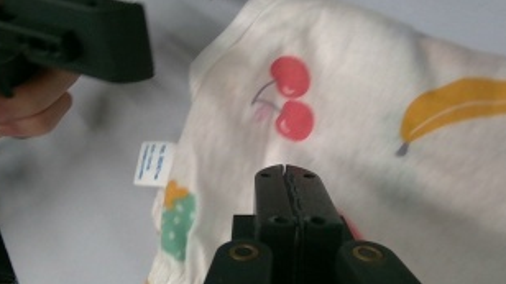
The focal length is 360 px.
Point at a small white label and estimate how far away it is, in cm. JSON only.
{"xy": [153, 161], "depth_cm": 19.6}
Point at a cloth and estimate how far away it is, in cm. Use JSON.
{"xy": [426, 168], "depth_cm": 11.3}
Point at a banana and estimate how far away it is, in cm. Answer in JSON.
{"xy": [488, 100], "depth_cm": 10.0}
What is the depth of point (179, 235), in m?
0.14
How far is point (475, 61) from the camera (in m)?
0.11
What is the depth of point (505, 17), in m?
0.12
